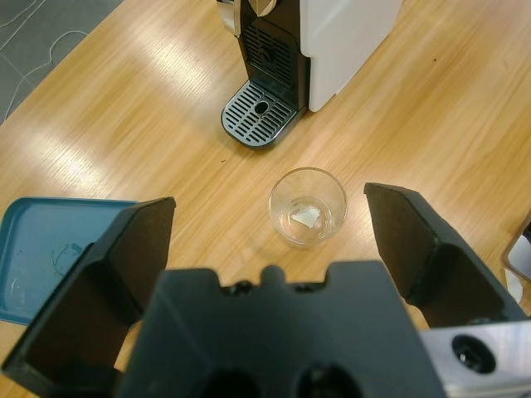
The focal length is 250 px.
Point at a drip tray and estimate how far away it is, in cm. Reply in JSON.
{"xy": [255, 116], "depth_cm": 31.5}
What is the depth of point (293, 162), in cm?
32.2
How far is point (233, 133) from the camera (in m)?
0.312
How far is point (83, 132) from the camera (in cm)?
37.3
